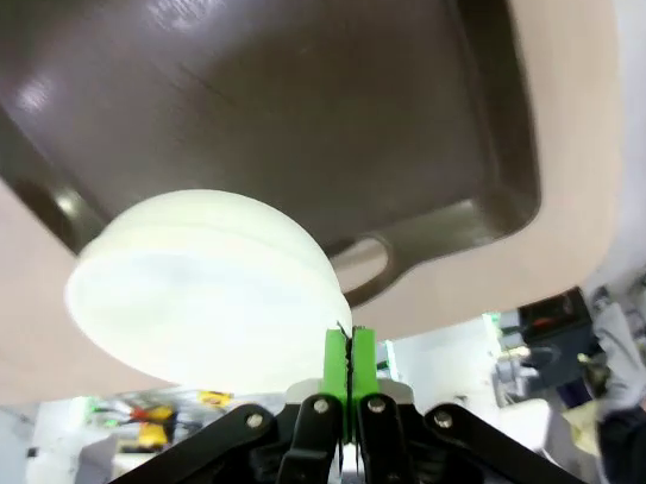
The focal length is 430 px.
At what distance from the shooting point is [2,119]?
0.204 meters

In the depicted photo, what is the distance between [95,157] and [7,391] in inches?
22.40

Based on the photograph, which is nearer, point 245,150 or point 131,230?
point 131,230

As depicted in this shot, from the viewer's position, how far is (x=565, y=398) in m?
2.068

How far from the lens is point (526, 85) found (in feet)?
0.580

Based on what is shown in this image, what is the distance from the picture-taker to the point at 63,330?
0.383 meters

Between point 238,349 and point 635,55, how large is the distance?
4.601ft

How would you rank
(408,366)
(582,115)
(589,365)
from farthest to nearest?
(589,365) → (408,366) → (582,115)

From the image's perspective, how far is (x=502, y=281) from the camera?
329 mm

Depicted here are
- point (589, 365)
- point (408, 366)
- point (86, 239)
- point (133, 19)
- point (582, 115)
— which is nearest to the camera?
point (133, 19)

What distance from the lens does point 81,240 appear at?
0.260m

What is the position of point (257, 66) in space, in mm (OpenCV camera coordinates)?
(-32, -85, 197)

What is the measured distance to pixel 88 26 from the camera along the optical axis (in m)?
0.174

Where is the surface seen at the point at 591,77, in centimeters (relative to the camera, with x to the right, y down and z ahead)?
(15.0, -9.3, 19.8)

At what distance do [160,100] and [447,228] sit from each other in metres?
0.186

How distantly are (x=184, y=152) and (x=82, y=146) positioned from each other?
0.216ft

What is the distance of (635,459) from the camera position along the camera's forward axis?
4.996ft

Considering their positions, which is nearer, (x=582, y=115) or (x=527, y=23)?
(x=527, y=23)

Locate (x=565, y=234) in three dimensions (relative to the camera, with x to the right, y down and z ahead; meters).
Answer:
(0.182, -0.005, 0.290)

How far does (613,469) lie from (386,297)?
2.207 metres

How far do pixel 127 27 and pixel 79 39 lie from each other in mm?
30

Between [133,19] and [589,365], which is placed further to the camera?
[589,365]

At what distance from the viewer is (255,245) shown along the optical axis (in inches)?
5.24
